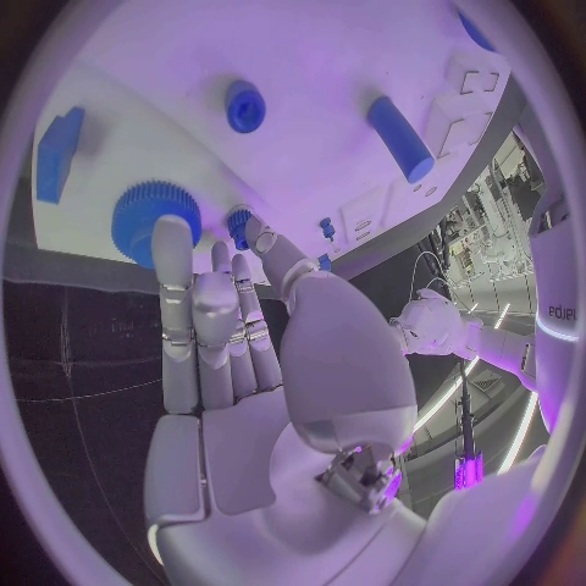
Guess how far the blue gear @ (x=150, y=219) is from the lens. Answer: The depth is 68 millimeters.
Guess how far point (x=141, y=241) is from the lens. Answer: The depth is 71 millimeters.
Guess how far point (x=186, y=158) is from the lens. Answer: The depth is 63 millimeters.
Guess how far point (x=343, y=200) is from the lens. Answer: The depth is 155 millimeters.
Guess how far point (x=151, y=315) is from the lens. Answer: The depth is 528 millimeters.
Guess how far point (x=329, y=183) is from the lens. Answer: The depth is 111 millimeters.
